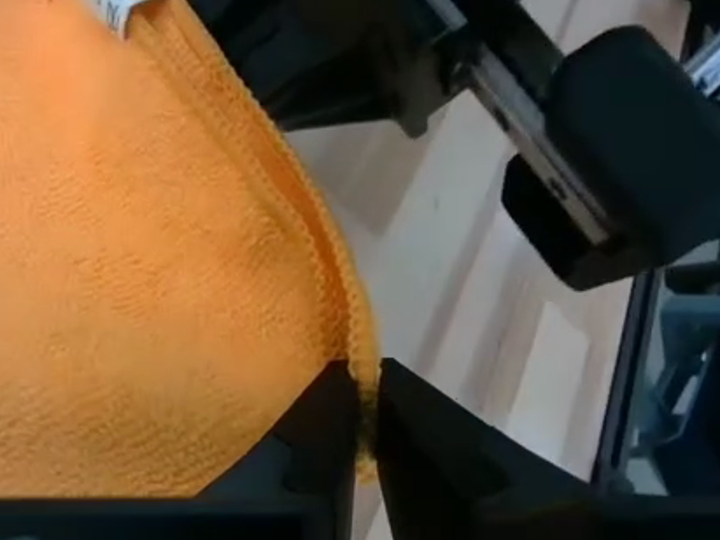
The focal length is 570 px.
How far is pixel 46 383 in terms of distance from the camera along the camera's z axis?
12.1 cm

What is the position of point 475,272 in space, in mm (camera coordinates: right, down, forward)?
(49, 1, 250)

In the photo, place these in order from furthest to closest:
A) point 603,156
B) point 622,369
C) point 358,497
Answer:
point 622,369 > point 358,497 > point 603,156

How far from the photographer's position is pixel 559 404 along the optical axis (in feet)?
0.853

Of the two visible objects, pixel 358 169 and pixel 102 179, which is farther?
pixel 358 169

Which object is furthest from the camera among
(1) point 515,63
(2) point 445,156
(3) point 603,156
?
(2) point 445,156

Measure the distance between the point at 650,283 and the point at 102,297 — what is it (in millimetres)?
299

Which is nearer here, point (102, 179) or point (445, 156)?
point (102, 179)

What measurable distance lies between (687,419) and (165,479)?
102.0 cm

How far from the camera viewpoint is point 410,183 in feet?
0.790

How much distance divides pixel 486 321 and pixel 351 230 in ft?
0.244

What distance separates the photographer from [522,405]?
9.69 inches

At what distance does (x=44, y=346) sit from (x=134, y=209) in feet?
0.126

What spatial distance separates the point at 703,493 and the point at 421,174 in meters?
0.931

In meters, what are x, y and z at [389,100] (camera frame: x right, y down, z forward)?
(0.007, -0.043, 0.147)

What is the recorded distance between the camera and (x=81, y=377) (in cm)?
12.4

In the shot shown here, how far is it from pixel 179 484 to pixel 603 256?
0.350 feet

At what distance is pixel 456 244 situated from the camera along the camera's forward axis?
247mm

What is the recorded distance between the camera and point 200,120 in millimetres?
137

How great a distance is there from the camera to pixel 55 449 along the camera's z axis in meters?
0.119

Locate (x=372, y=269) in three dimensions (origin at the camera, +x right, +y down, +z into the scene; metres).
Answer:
(0.004, 0.000, 0.217)

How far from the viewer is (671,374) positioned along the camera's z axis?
1.118 m

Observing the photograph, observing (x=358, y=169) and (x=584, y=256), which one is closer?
(x=584, y=256)
